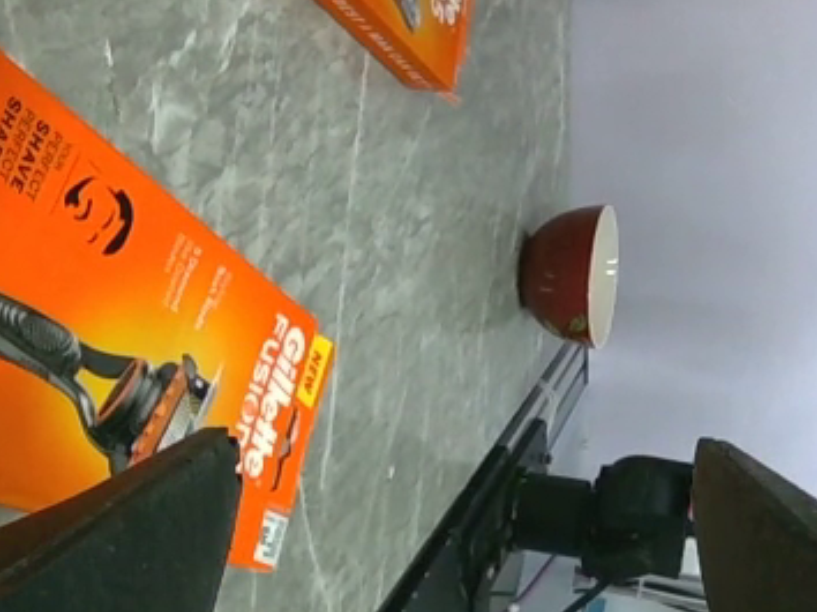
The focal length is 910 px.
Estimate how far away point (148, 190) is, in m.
0.262
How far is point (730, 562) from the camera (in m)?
0.124
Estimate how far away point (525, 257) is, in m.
0.718
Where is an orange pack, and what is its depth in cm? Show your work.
Pixel: (12, 319)
Opposite edges: (9, 506), (108, 143)
Size in pixels = sqrt((108 - 9)^2 + (506 - 143)^2) = 376 px
Real size: about 9.8 cm
Depth = focal length * real size / size in pixels = 910 * 9.8 / 376 = 23.7 cm
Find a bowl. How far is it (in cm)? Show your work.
Pixel: (573, 255)
Opposite edges: (568, 213), (568, 338)
Size in pixels = 338 - 213 = 125 px
Real size: about 9.8 cm
Depth = focal length * real size / size in pixels = 910 * 9.8 / 125 = 71.3 cm
